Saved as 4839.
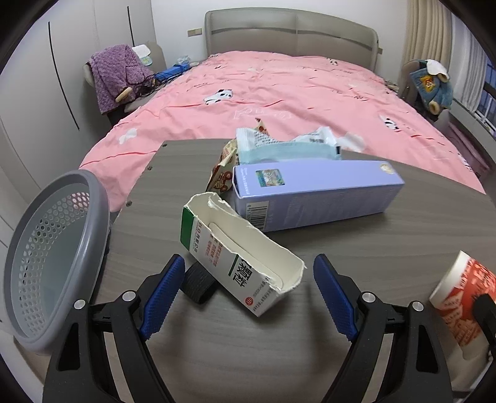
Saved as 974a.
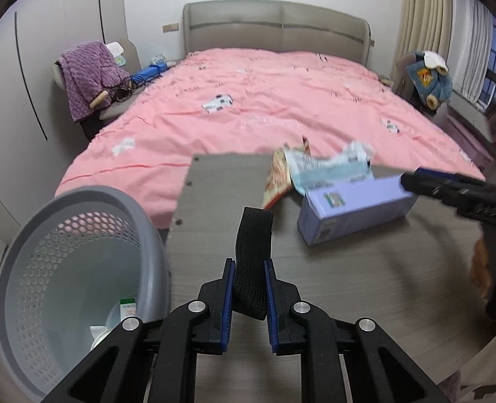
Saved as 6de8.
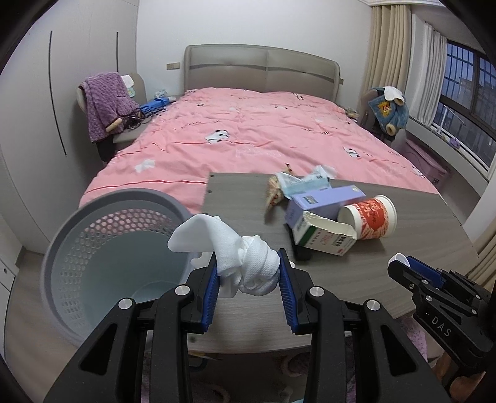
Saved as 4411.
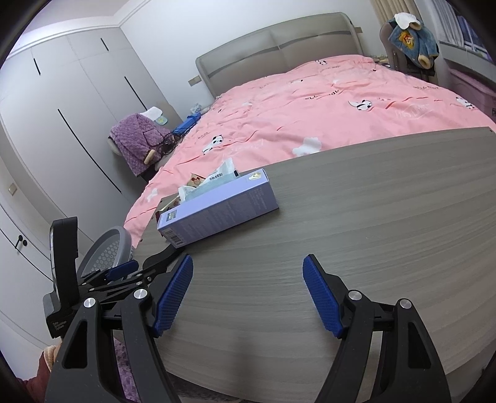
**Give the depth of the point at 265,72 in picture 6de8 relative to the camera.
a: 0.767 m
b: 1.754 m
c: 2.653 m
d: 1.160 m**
b

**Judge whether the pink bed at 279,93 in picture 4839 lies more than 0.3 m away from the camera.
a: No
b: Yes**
b

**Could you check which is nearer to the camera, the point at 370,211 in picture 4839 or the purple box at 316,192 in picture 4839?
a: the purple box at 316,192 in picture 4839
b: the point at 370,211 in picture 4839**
a

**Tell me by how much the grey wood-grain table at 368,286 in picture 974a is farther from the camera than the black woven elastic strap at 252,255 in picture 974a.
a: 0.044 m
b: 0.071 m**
a

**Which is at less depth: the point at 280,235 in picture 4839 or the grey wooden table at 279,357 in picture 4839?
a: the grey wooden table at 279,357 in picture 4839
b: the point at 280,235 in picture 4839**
a

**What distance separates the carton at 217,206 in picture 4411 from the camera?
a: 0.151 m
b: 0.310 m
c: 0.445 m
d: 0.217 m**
d

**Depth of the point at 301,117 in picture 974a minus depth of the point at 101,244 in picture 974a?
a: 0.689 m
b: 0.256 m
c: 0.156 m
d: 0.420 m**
b

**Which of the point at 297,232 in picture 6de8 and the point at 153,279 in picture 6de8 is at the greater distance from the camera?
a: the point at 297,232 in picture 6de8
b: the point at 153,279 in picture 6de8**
b

